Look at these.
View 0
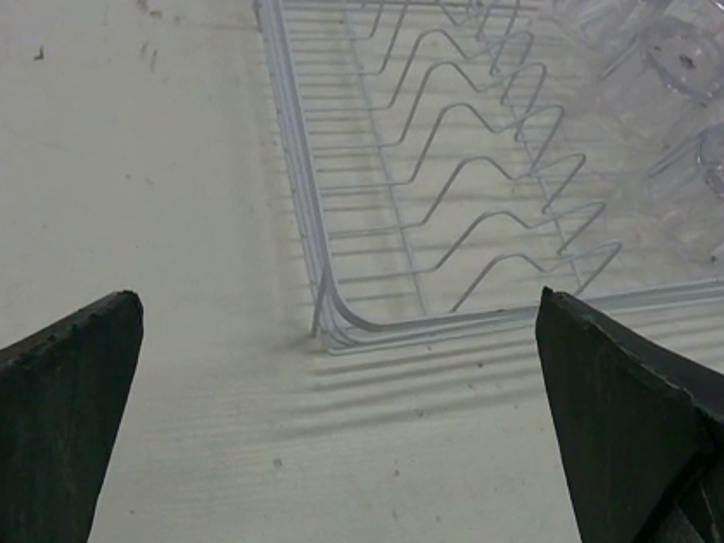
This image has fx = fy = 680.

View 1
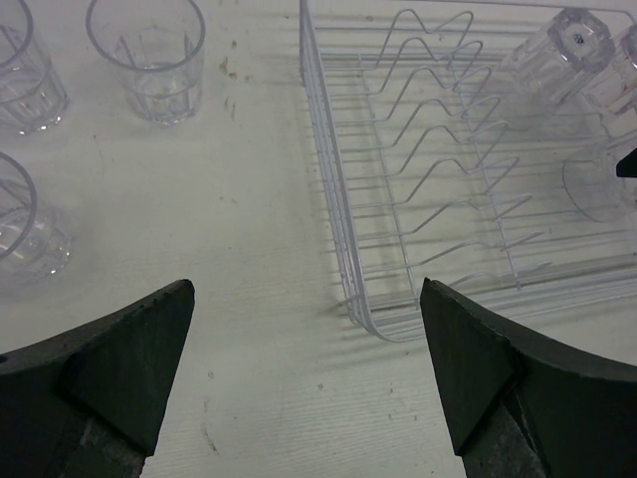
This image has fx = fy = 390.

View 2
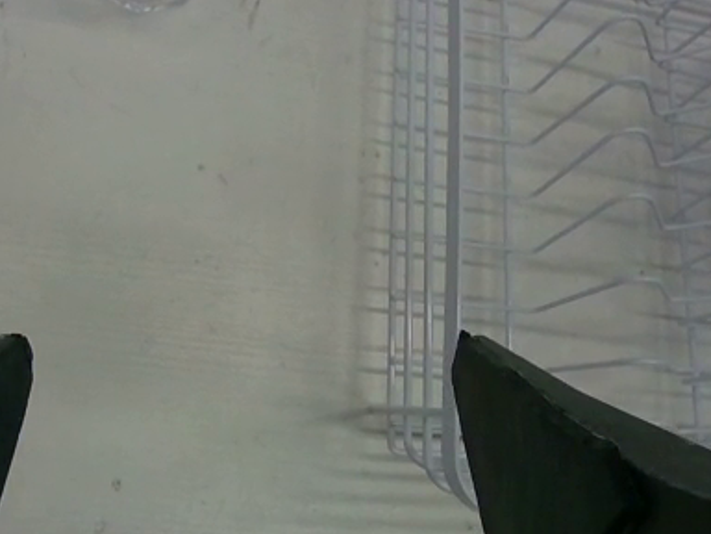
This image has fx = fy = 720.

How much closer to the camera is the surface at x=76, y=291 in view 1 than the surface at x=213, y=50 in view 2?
5.5 centimetres.
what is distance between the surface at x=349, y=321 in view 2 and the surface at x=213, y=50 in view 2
15.4 centimetres.
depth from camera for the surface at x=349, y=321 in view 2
36.3 centimetres.
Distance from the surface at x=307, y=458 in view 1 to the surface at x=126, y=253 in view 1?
22.7 centimetres.
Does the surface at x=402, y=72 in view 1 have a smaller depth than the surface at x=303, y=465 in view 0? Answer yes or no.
No.
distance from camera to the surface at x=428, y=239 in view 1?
39.0 centimetres.
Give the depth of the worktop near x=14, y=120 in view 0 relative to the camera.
40.2 centimetres.
